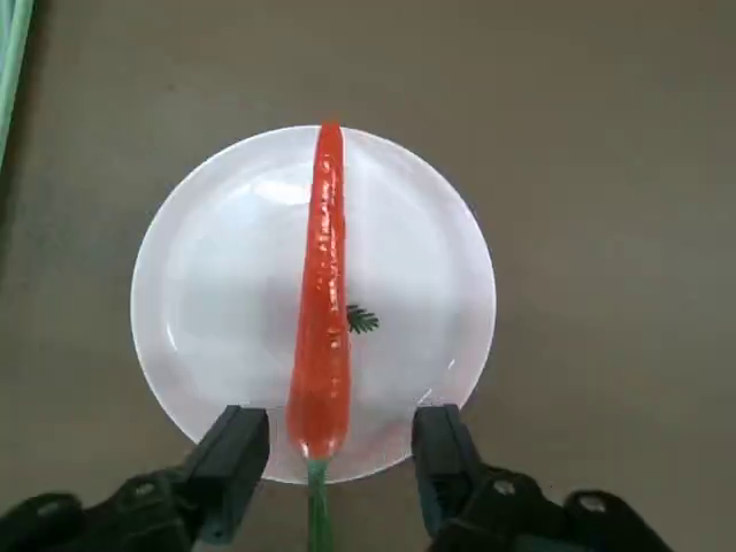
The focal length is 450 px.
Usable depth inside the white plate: 13 mm
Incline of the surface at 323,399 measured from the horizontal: 2°
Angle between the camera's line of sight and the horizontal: 82°
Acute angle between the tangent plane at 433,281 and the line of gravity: 81°
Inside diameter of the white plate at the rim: 165 mm
